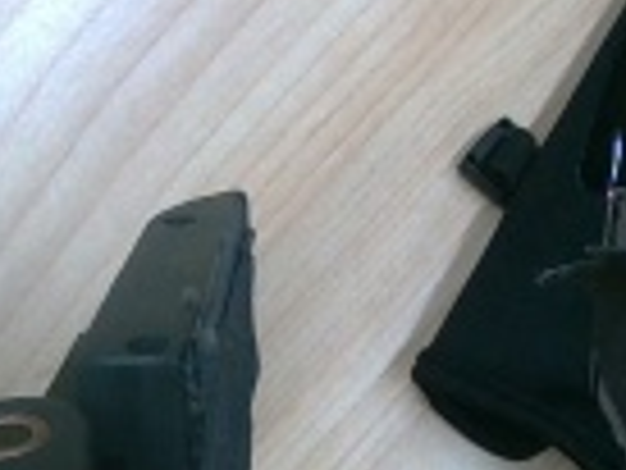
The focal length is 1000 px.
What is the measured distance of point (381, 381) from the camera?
176mm

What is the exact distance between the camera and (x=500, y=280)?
6.83 inches

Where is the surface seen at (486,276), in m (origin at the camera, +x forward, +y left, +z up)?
(0.174, -0.031, -0.007)

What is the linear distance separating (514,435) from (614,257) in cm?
7.0

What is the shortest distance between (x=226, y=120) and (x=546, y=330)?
2.70 inches

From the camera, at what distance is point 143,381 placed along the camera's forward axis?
0.078 metres

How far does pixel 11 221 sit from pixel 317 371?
59 mm

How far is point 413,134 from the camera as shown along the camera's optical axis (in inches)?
7.38

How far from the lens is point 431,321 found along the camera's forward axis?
7.09 inches

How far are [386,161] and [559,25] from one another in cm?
4.6

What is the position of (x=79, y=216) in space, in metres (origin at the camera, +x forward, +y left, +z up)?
(0.176, 0.040, 0.003)

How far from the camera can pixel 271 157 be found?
18.3cm

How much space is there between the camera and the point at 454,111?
7.46 inches

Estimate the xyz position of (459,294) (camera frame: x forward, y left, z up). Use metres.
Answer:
(0.181, -0.027, -0.011)

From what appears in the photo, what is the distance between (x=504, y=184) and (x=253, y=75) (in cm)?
5.0

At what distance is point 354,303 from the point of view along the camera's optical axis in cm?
17.9

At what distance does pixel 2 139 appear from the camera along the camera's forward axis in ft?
0.582

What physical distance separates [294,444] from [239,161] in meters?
0.052
